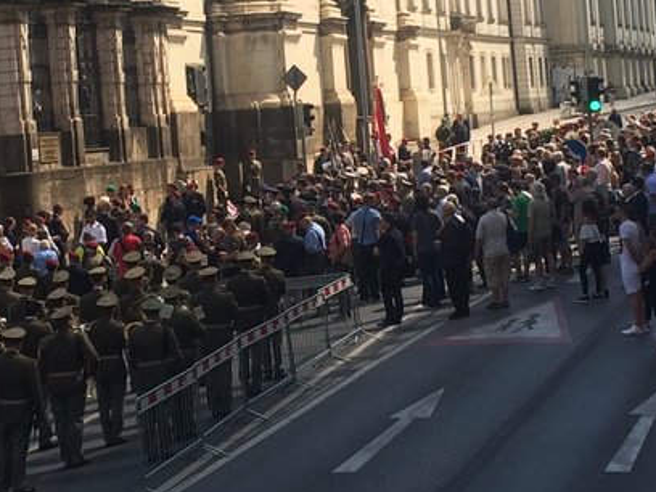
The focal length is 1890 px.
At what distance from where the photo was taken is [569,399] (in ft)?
63.1

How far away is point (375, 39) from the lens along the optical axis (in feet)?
192

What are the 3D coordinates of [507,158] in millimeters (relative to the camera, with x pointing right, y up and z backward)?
(3430, 1685, -36454)

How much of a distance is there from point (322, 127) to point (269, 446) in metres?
33.9

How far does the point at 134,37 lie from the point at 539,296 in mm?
13553

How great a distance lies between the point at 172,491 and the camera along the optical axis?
16.5 metres

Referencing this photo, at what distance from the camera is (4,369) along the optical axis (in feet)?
56.0

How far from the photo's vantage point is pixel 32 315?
64.8 feet

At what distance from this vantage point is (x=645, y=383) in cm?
1985

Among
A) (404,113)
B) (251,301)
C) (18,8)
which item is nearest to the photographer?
(251,301)

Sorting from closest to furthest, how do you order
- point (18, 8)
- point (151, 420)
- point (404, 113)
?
point (151, 420)
point (18, 8)
point (404, 113)

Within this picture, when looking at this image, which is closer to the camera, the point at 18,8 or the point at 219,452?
the point at 219,452

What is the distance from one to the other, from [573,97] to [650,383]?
105 feet

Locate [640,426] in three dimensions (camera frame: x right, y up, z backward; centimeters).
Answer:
(285, -165, -1759)

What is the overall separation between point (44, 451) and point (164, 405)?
7.49 ft

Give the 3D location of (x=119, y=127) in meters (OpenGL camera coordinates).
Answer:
(-4.00, 2.27, -36.07)

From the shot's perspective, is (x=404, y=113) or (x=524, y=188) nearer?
(x=524, y=188)

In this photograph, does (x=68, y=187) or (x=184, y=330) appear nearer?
(x=184, y=330)

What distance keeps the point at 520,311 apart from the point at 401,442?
8531 mm

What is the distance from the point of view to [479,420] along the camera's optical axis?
1853cm

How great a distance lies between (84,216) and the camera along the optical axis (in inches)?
1224

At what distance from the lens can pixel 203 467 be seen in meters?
17.4

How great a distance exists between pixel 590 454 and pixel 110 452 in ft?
16.5
